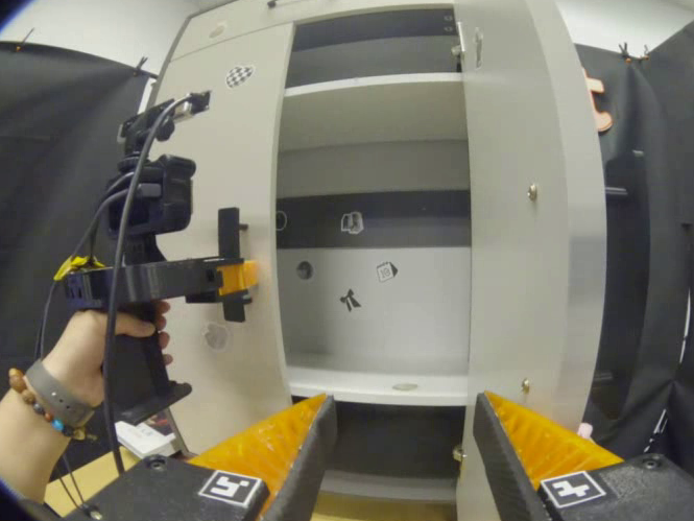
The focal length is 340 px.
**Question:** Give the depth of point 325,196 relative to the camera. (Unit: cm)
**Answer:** Maybe 63.3cm.

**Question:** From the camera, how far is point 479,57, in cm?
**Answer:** 20.3cm.

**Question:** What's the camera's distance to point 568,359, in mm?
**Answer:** 87mm, roughly.

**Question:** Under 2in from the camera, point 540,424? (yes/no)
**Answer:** no

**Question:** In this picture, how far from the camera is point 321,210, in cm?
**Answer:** Roughly 63.7cm from the viewpoint.

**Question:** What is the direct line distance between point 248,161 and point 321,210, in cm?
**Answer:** It comes to 25.6cm.

